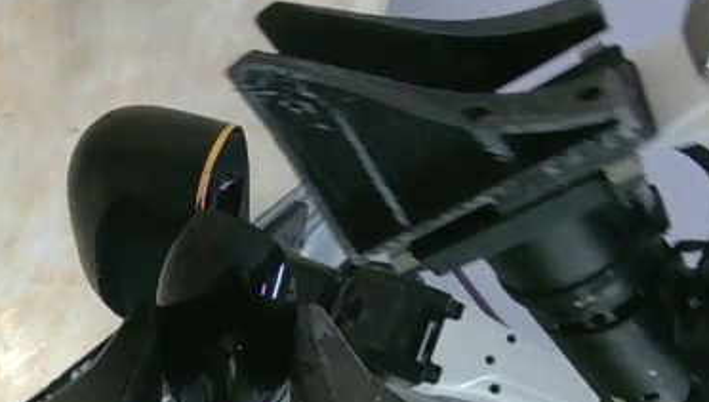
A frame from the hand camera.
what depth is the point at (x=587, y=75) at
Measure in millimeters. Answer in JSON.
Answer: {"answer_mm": 292}
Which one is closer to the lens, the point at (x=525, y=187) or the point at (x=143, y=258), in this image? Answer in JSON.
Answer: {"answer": "point at (x=143, y=258)"}
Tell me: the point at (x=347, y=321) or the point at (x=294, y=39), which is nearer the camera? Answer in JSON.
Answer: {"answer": "point at (x=294, y=39)"}
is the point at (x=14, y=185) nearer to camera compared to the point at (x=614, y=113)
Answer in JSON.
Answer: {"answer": false}
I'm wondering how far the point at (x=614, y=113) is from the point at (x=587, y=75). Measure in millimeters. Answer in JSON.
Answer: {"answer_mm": 43}
